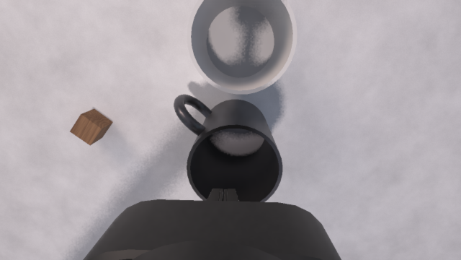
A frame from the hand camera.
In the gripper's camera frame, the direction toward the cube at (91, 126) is up.
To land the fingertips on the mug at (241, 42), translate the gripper 0.014 m to the right, 0.106 m up and 0.138 m forward.
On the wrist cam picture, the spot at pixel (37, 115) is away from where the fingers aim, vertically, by 0.023 m up.
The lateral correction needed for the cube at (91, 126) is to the left.
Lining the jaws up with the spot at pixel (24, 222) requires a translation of 0.297 m to the left and 0.137 m down.
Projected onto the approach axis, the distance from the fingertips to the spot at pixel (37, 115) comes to 0.148 m.
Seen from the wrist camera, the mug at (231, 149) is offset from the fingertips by 0.003 m to the right.
